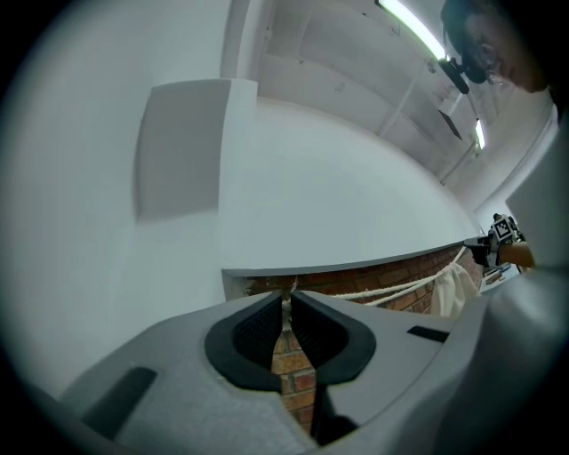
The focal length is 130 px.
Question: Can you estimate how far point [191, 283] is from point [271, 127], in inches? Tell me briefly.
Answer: Close to 27.0in.

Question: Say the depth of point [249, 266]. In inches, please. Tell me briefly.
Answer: I'd estimate 8.6in.

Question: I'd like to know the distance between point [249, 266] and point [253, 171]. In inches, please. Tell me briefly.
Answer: Approximately 10.0in.

